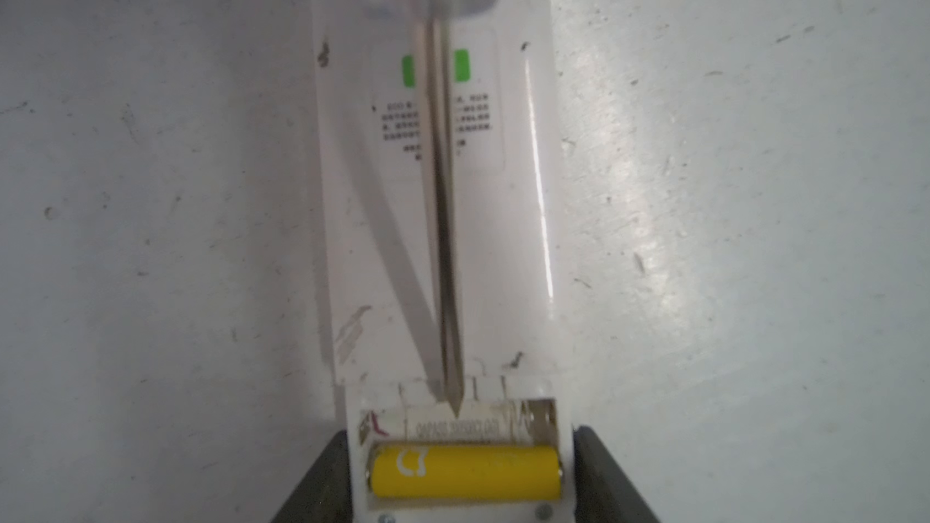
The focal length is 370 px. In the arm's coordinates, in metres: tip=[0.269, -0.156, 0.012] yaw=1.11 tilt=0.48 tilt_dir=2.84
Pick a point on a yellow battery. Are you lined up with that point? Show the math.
Yellow battery: at (411, 469)
Going straight down, the gripper lands at: (451, 452)
Error right in the image ≈ -0.006 m
Error up in the image ≈ 0.006 m (measured parallel to the ground, though from here the point appears below the landing spot)
Image right, in the arm's axes = (cos(yaw), sin(yaw)) = (cos(1.11), sin(1.11)) = (0.445, 0.896)
Image up, in the arm's axes = (-sin(yaw), cos(yaw)) = (-0.896, 0.445)
Move = error right × image right + error up × image up = -0.006 × (0.445, 0.896) + 0.006 × (-0.896, 0.445) = (-0.008, -0.003) m
Target = tip + move = (0.269, -0.156) + (-0.008, -0.003) = (0.261, -0.159) m
Length of the move = √((-0.008)² + (-0.003)²) = 0.009 m
Lined up (within 0.02 m)? 0.009 < 0.02, so yes
